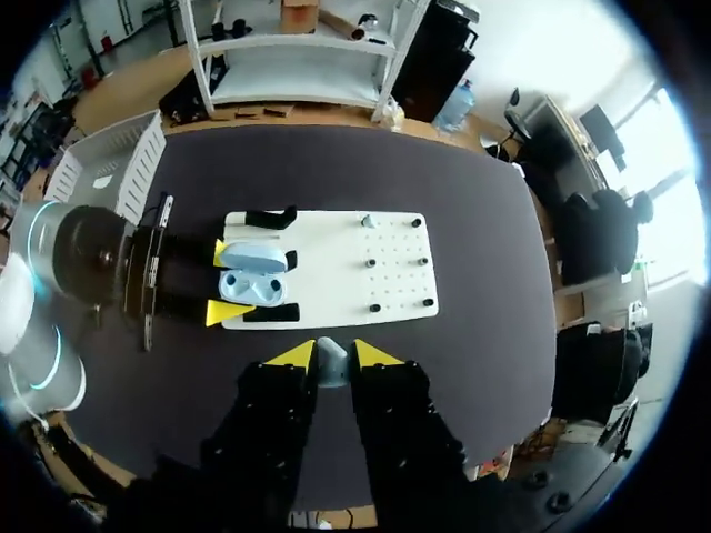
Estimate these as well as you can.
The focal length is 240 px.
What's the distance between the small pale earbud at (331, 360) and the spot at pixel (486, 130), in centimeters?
240.4 cm
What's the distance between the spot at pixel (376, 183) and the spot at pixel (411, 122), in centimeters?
146.0 cm
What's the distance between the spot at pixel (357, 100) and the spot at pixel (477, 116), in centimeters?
132.4 cm
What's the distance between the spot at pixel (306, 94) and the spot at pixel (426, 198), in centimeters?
125.9 cm
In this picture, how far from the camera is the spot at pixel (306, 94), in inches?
46.2 in
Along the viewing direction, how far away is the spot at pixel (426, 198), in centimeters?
37.3 cm
